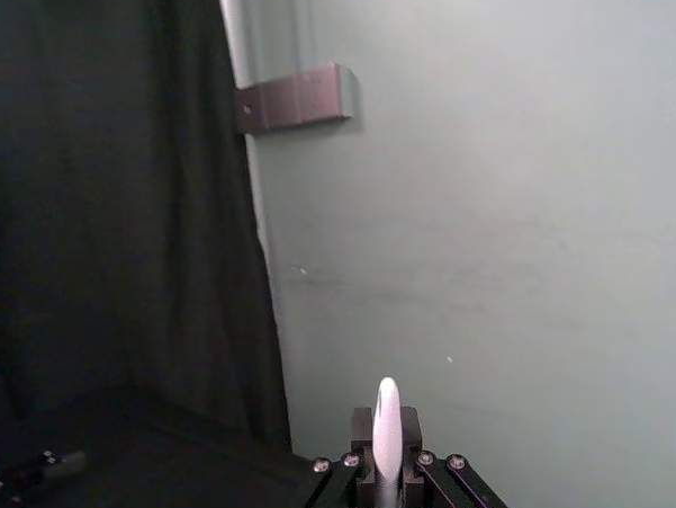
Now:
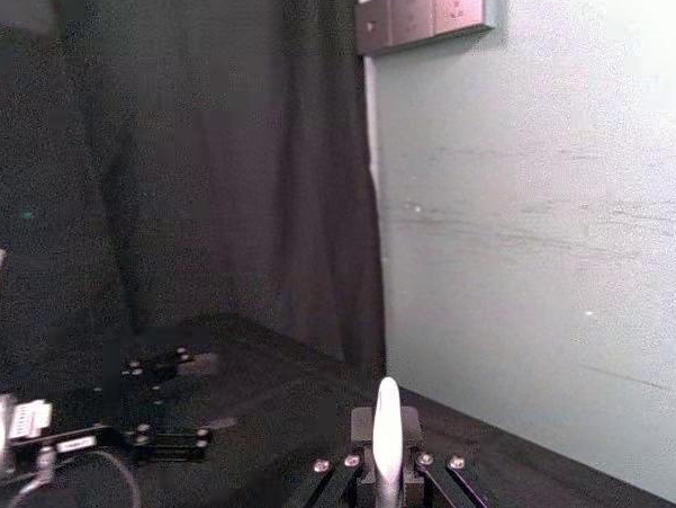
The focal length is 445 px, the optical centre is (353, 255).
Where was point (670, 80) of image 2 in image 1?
[486, 168]
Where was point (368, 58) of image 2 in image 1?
[249, 135]
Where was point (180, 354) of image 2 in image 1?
[47, 457]
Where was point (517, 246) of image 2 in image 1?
[389, 303]
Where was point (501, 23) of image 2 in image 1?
[357, 113]
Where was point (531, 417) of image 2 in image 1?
hidden
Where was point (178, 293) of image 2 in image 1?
[66, 372]
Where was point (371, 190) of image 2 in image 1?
[260, 255]
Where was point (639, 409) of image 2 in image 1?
[497, 439]
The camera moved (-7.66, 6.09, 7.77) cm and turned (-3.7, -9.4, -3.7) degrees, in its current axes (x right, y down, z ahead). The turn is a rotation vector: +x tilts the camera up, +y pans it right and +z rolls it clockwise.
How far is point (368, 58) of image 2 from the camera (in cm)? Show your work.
Same point in image 1: (249, 135)
Lens distortion: small
Without the rotation = (249, 135) rotated by (3.7, 9.4, 3.7) degrees = (331, 103)
Shift in y = 103 - 58 = 45 px
Pixels from centre = 103 - 255 = -152 px
Depth = (focal length * move down - pixels from centre * move ahead) / shift = (445 * 6.09 - (-152) * 7.77) / 45 = (2710.05 - (-1181.04)) / 45 = 3891.09 / 45 = 86.5 cm
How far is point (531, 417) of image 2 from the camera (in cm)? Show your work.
Same point in image 1: hidden, so can't triangulate
Depth ≈ 79.2 cm
